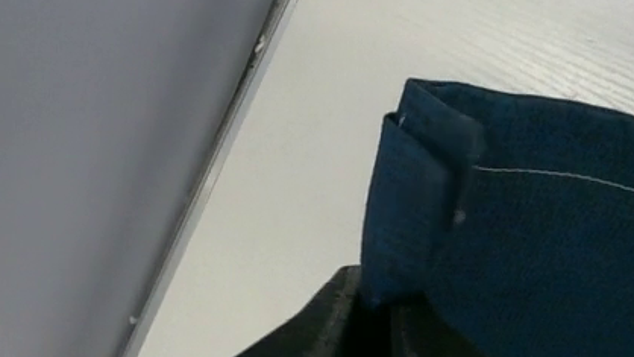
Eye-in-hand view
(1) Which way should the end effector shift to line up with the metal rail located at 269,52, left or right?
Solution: Left.
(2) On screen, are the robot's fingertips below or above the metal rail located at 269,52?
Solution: Below.
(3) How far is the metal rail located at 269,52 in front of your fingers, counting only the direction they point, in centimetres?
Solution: Roughly 17.2 centimetres.
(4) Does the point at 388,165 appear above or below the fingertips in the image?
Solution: Above.
